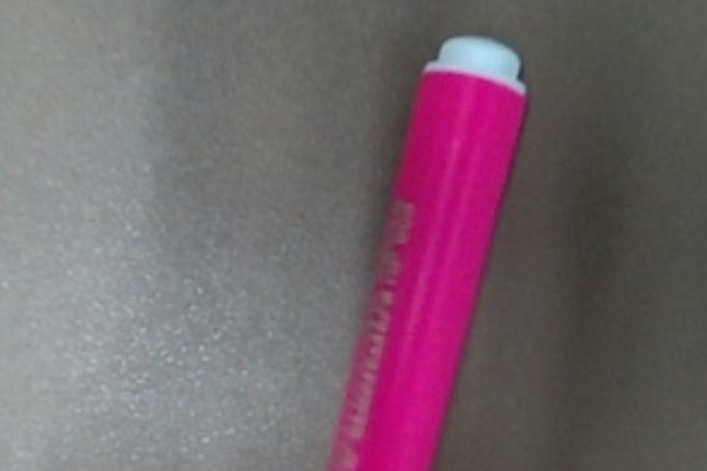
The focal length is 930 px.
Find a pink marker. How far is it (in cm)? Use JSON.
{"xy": [469, 108], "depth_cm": 12.6}
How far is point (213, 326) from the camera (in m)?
0.143
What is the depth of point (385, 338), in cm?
13.1
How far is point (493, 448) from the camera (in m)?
0.144
